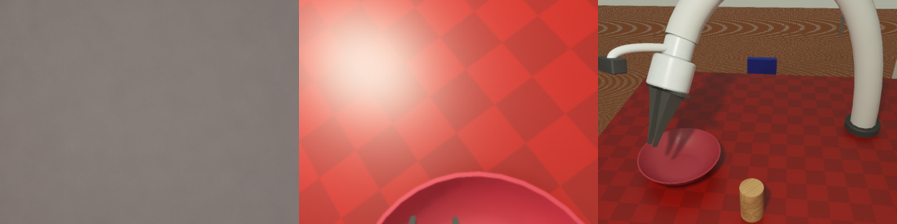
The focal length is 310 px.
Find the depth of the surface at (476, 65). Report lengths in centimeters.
29 cm.
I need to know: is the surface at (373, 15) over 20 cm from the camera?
Yep.
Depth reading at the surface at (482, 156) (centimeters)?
27 cm.
